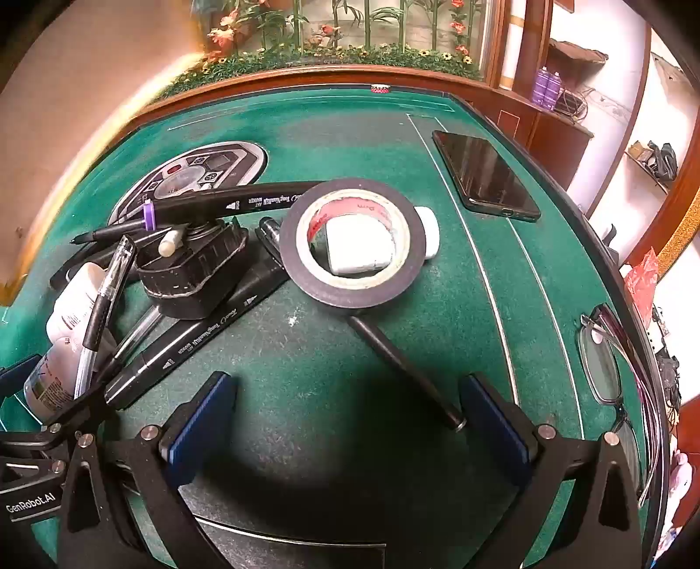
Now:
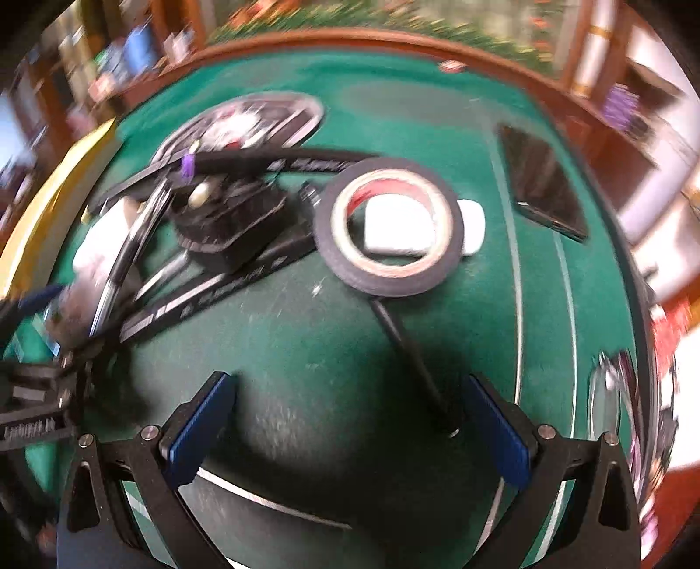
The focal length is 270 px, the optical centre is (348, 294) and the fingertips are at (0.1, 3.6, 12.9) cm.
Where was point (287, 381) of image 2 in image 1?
[283, 415]
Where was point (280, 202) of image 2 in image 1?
[242, 242]
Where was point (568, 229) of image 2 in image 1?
[520, 212]
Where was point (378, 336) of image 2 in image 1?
[361, 352]
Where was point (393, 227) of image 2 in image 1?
[355, 245]
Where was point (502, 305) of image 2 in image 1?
[474, 296]
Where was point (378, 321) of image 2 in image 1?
[359, 337]
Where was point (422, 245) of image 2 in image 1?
[384, 255]
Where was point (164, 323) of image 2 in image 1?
[147, 381]
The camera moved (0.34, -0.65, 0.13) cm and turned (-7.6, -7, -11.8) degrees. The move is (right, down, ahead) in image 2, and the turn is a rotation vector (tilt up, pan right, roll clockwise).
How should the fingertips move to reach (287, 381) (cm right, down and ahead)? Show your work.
Same point in image 1: (283, 415)
Lens distortion: too large to triangulate
Estimated depth ≈ 11.2 cm
Right of the camera ≈ -2.7 cm
Down from the camera ≈ 3.8 cm
From the fingertips = (right, down, depth) - fingertips = (-2.7, 3.8, 11.2) - (0.1, 3.6, 12.9) = (-2.8, 0.2, -1.7) cm
Between the fingers? maybe
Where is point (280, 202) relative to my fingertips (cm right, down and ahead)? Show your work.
Same point in image 1: (242, 242)
Lens distortion: small
Without the rotation = (242, 242) rotated by (7.6, 7, 11.8) degrees = (291, 189)
Shift in y = 189 - 202 = -13 px
Pixels from centre = 189 - 294 = -105 px
Depth = (focal length · move down - pixels from centre · move ahead) / shift = (270 · (-0.65) - (-105) · 0.13) / (-13) = (-175.5 - (-13.65)) / (-13) = -161.85 / (-13) = 12.4 cm
Right of the camera ≈ -3.4 cm
Down from the camera ≈ -4.5 cm
From the fingertips = (right, down, depth) - fingertips = (-3.4, -4.5, 12.4) - (0.1, 3.6, 12.9) = (-3.5, -8.1, -0.5) cm
Between the fingers? no
